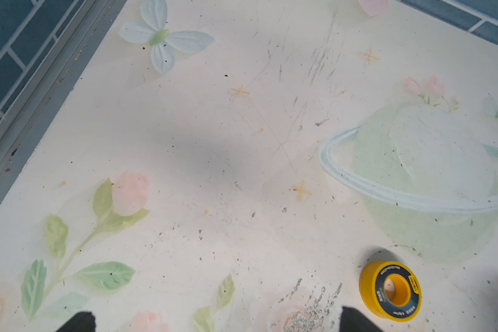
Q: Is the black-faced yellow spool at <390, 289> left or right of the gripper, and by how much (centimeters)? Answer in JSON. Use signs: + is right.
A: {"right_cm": 18.6}
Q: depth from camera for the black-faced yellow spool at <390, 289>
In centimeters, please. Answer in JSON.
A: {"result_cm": 26.9}
